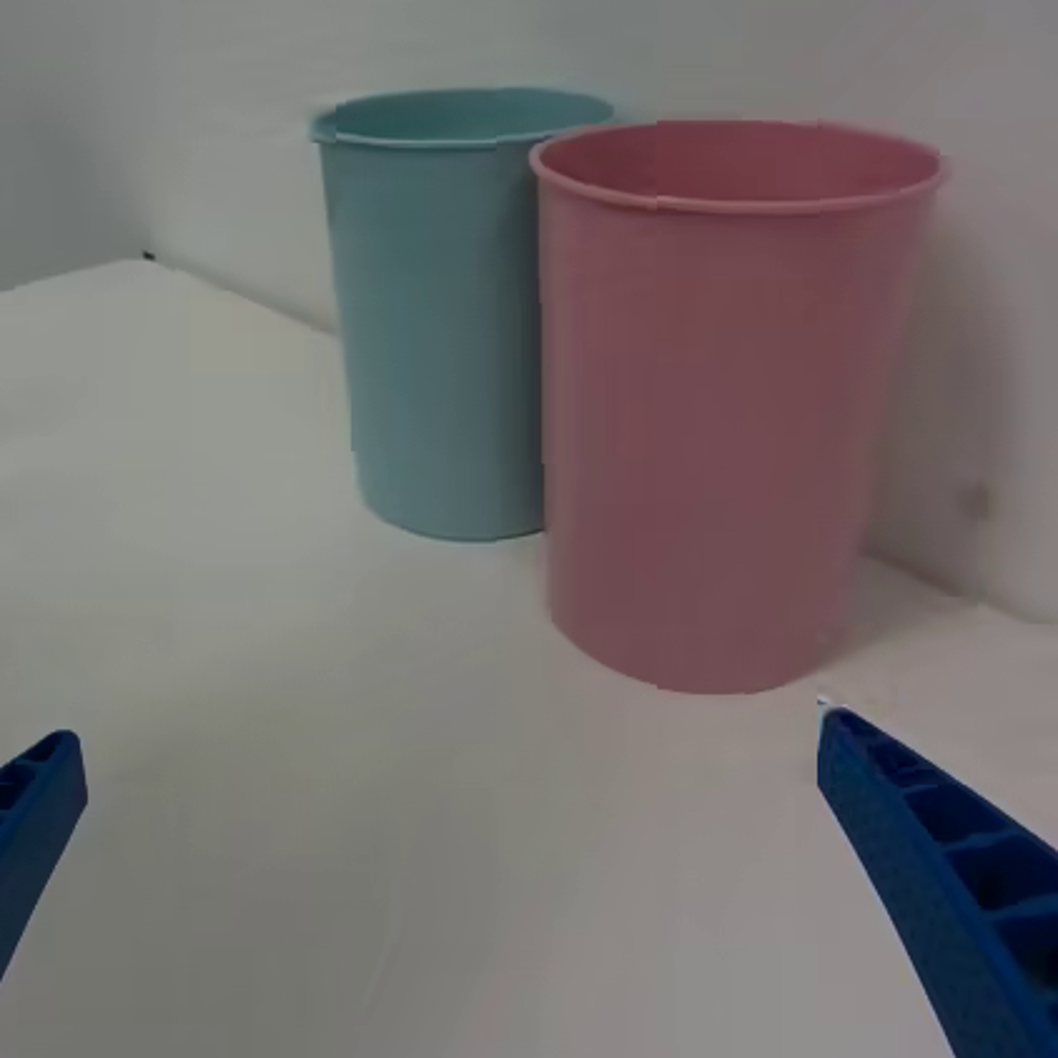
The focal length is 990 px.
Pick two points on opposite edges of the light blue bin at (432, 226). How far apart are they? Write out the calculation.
Physical size ~ 25.8 cm
Opposite edges: (392, 521), (466, 91)
Size in the image = sqrt((466 - 392)**2 + (521 - 91)**2) = 436 px
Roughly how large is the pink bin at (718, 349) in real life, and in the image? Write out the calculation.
Physical size ~ 26.4 cm
Opposite edges: (738, 121), (738, 690)
Size in the image = 690 - 121 = 569 px
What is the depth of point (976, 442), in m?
0.47
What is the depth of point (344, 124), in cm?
54.4
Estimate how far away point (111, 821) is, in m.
0.39
